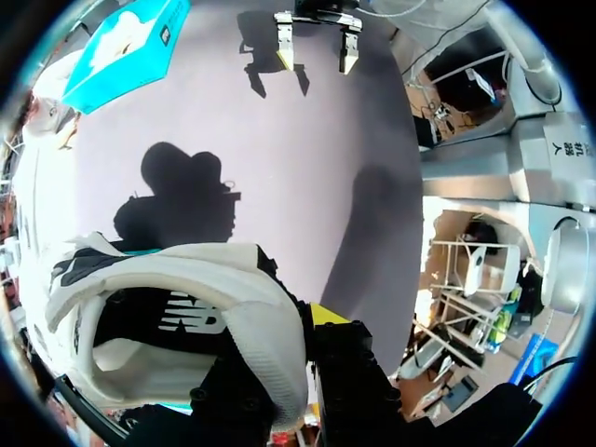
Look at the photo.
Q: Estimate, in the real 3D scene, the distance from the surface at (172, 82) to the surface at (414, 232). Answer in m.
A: 0.715
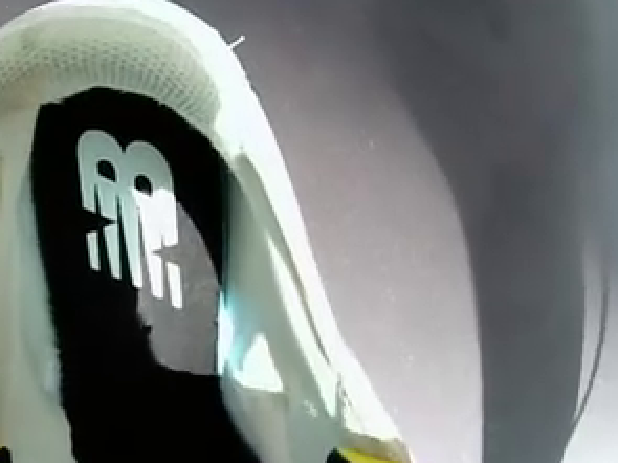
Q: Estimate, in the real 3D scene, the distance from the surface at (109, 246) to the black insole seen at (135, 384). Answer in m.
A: 0.046
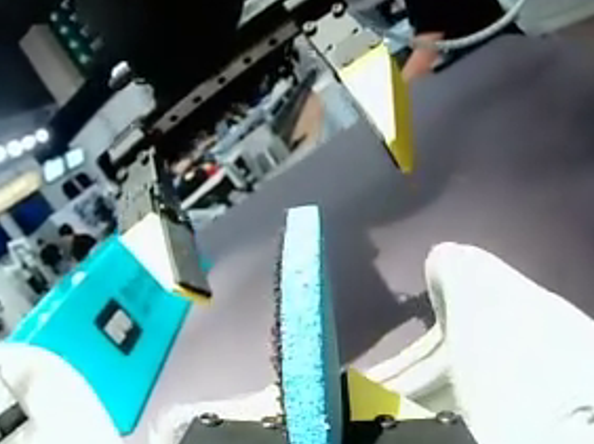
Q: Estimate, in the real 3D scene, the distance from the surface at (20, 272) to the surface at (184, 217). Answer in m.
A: 5.963
